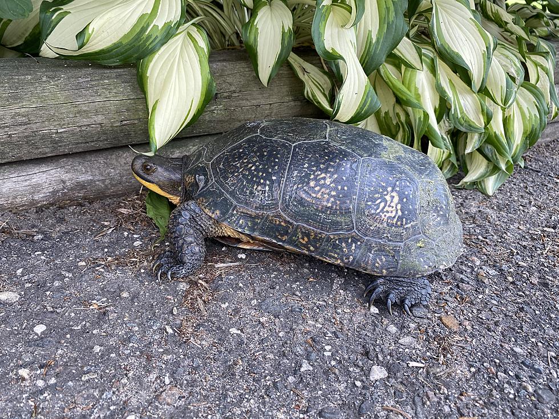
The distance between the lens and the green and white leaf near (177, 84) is 481 mm.
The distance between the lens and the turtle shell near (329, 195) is 458 mm.
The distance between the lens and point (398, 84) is 540 mm.
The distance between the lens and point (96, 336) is 417 mm.
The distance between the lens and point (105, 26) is 448 mm.
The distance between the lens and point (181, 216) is 482 mm.
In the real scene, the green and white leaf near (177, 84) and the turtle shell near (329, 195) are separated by 148 mm, point to point.
